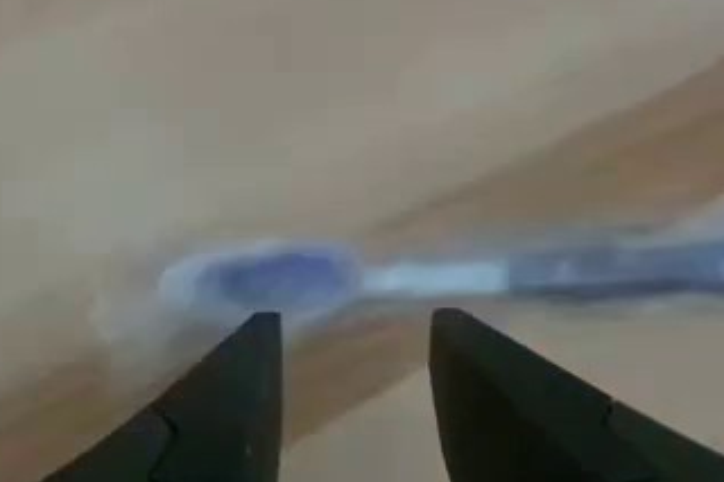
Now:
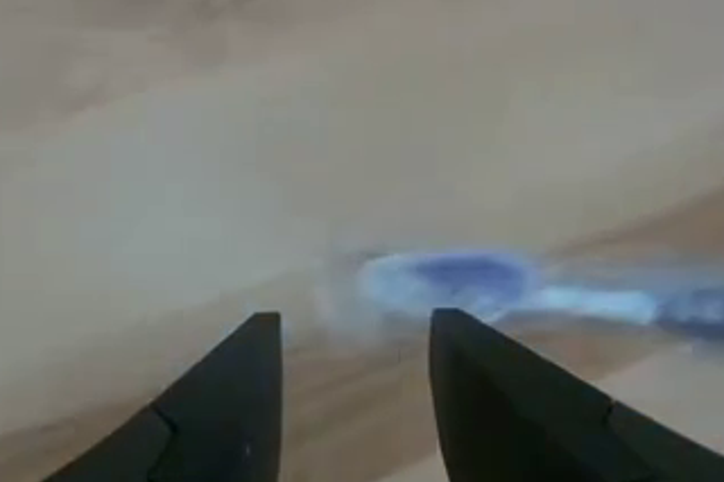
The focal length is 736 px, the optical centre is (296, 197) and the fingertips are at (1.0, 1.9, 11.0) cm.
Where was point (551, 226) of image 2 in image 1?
[369, 203]
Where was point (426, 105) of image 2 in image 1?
[227, 78]
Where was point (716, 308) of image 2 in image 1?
[566, 270]
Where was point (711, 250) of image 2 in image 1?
[559, 207]
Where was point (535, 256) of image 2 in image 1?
[352, 239]
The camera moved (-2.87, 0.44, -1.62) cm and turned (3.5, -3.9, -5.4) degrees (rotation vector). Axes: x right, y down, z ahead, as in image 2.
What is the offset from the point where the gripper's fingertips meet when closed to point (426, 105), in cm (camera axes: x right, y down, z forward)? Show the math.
In image 1: (227, 78)
Lens distortion: small
Without the rotation = (227, 78) rotated by (-3.5, 3.9, 5.4) degrees = (287, 120)
Disparity in x = 287 - 426 = -139 px
Pixels from centre = 287 - 296 = -9 px
Depth = (focal length * move right - pixels from centre * move ahead) / disparity = (736 * (-2.87) - (-9) * (-1.62)) / (-139) = (-2112.32 - 14.58) / (-139) = -2126.9 / (-139) = 15.3 cm
Right of the camera = (x - centre x) * depth / focal length = (426 - 296) * 15.3 / 736 = 2.7 cm
Down from the camera = (y - centre y) * depth / focal length = (105 - 197) * 15.3 / 736 = -1.9 cm
From the fingertips = (right, down, depth) - fingertips = (2.7, -1.9, 15.3) - (1.0, 1.9, 11.0) = (1.7, -3.8, 4.3) cm
Between the fingers? no
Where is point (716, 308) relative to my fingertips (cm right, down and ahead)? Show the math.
In image 1: (566, 270)
Lens distortion: small
Without the rotation = (566, 270) rotated by (-3.5, 3.9, 5.4) degrees = (616, 347)
Disparity in x = 616 - 716 = -100 px
Pixels from centre = 616 - 296 = 320 px
Depth = (focal length * move right - pixels from centre * move ahead) / disparity = (736 * (-2.87) - 320 * (-1.62)) / (-100) = (-2112.32 - (-518.4)) / (-100) = -1593.92 / (-100) = 15.9 cm
Right of the camera = (x - centre x) * depth / focal length = (716 - 296) * 15.9 / 736 = 9.1 cm
Down from the camera = (y - centre y) * depth / focal length = (308 - 197) * 15.9 / 736 = 2.4 cm
From the fingertips = (right, down, depth) - fingertips = (9.1, 2.4, 15.9) - (1.0, 1.9, 11.0) = (8.1, 0.5, 4.9) cm
Between the fingers? no
